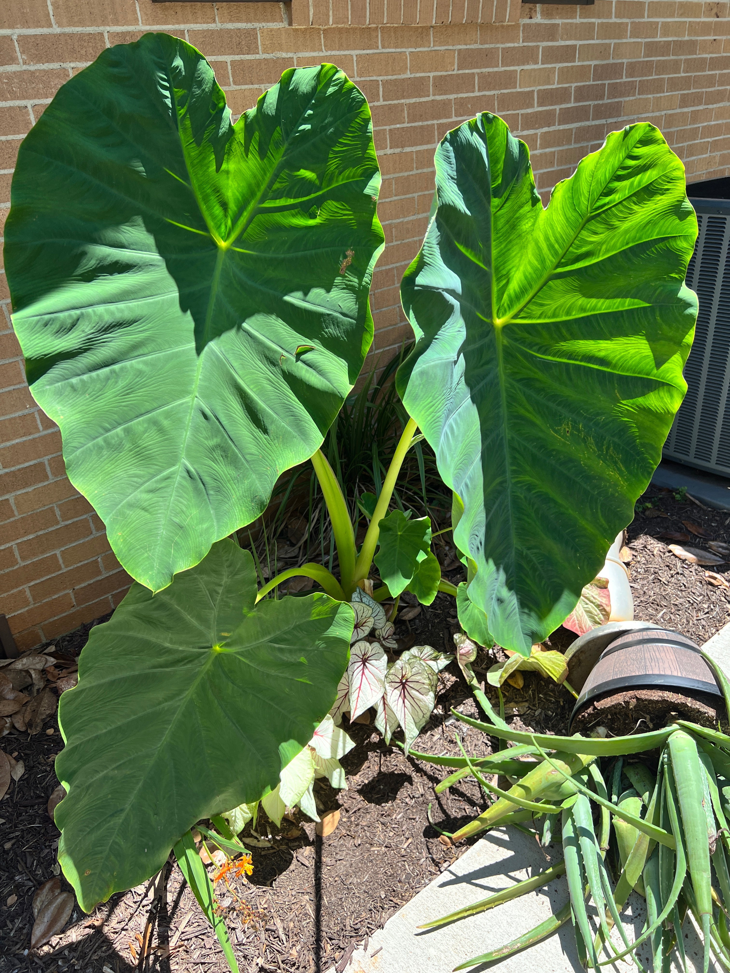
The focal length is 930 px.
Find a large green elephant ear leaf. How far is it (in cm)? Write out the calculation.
Location: (192, 287)
Opposite edges: (161, 587), (200, 53)
Size in pixels = sqrt((200 - 161)^2 + (587 - 53)^2) = 535 px
Actual size: about 85.4 cm
Depth = focal length * actual size / size in pixels = 930 * 85.4 / 535 = 148.5 cm
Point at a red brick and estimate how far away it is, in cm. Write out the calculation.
Location: (60, 48)
Opposite edges: (20, 50), (105, 46)
Size in pixels = sqrt((105 - 20)^2 + (50 - 46)^2) = 85 px
Actual size: about 17.6 cm
Depth = focal length * actual size / size in pixels = 930 * 17.6 / 85 = 192.6 cm
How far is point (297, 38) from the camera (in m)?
2.332
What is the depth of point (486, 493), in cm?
157.0
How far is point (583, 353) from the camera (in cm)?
160.7
